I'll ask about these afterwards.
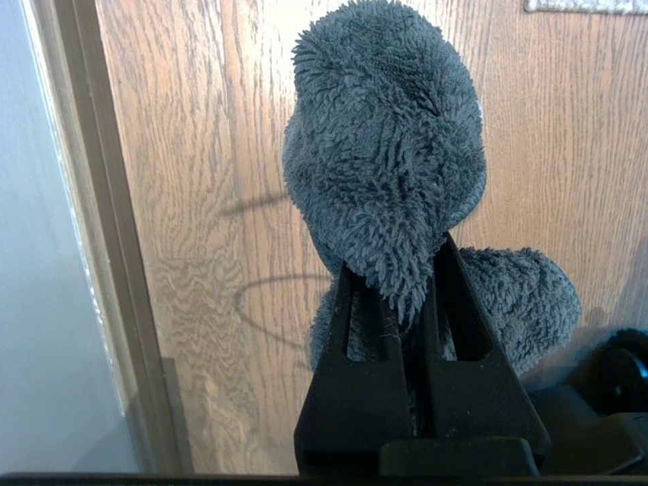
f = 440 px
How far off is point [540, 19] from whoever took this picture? approx. 40.2 cm
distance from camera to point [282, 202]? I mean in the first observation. approx. 49.3 cm
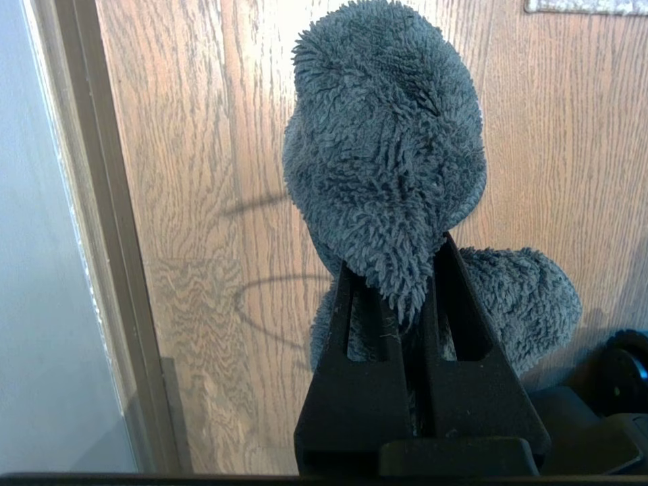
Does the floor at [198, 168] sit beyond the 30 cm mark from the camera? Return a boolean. true
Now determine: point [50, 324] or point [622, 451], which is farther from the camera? point [50, 324]
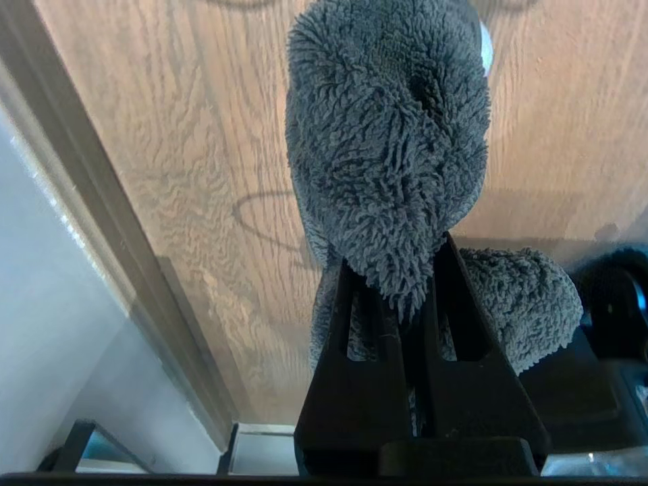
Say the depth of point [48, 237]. approx. 41.4 cm
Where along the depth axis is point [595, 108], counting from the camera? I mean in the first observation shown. approx. 42.8 cm
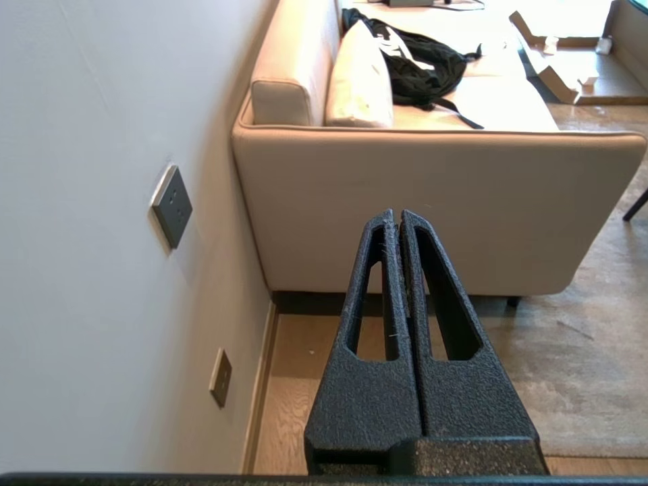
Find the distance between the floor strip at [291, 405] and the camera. approx. 118.5 cm
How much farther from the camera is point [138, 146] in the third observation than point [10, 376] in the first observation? 7.9 cm
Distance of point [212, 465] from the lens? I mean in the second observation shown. approx. 65.1 cm
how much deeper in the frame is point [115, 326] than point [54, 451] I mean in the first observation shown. approx. 6.6 cm
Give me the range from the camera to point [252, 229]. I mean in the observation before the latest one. approx. 53.4 cm
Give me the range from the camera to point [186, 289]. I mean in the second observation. approx. 54.5 cm
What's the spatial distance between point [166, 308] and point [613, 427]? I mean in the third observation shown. approx. 53.8 cm
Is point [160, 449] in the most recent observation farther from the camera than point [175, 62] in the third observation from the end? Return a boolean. true
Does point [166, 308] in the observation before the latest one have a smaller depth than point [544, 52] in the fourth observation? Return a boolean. true
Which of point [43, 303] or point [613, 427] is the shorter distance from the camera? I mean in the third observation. point [613, 427]
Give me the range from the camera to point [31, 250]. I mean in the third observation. approx. 39.4 cm
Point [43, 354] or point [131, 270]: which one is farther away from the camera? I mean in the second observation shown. point [131, 270]
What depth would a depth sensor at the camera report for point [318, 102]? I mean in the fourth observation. approx. 97.6 cm
